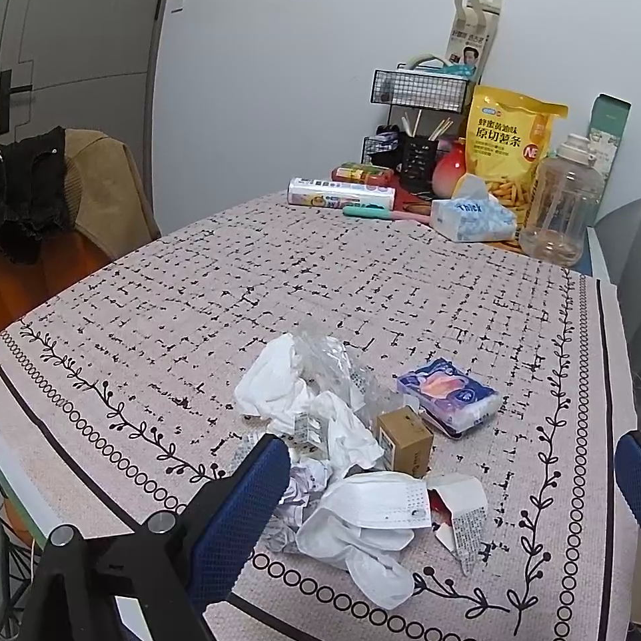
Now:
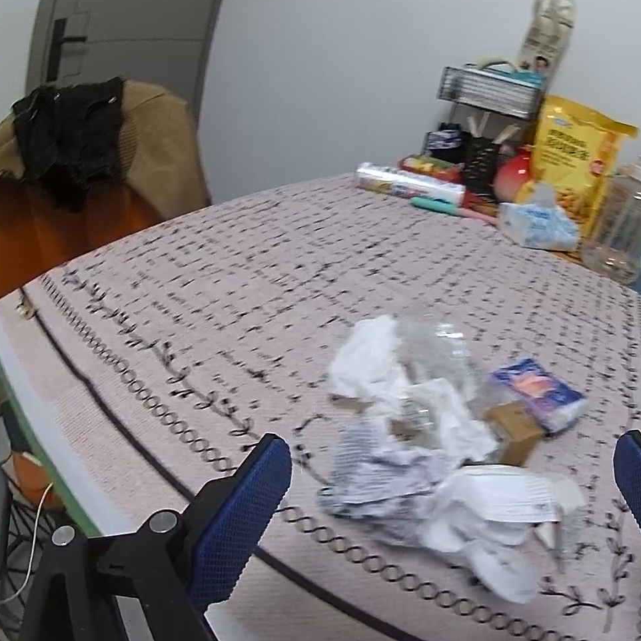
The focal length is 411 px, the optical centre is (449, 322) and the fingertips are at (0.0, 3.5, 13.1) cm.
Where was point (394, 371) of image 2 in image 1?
[297, 387]
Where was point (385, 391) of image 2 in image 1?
[283, 408]
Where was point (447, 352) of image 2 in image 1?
[333, 365]
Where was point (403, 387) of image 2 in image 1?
[303, 402]
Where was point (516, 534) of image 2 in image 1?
[400, 539]
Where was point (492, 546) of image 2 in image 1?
[372, 551]
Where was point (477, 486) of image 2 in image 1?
[358, 494]
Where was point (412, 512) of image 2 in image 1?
[287, 521]
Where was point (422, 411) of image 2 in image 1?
[313, 424]
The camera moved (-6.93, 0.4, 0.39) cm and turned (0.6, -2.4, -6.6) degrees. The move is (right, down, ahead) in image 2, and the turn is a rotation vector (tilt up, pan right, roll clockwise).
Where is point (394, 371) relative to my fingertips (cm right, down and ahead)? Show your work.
Same point in image 1: (297, 387)
Lens distortion: too large to triangulate
Estimated depth ≈ 29.0 cm
Right of the camera = (x − centre x) × depth ÷ focal length = (394 − 449) × 29.0 ÷ 411 = -3.9 cm
Down from the camera = (y − centre y) × depth ÷ focal length = (371 − 322) × 29.0 ÷ 411 = 3.5 cm
Offset = (right, down, depth) − fingertips = (-3.9, 3.5, 29.0) − (0.0, 3.5, 13.1) = (-3.9, 0.0, 15.9) cm
Between the fingers? no
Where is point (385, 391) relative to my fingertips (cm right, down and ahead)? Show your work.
Same point in image 1: (283, 408)
Lens distortion: too large to triangulate
Estimated depth ≈ 26.8 cm
Right of the camera ≈ -4.3 cm
Down from the camera ≈ 4.6 cm
Offset = (right, down, depth) − fingertips = (-4.3, 4.6, 26.8) − (0.0, 3.5, 13.1) = (-4.3, 1.1, 13.7) cm
Between the fingers? no
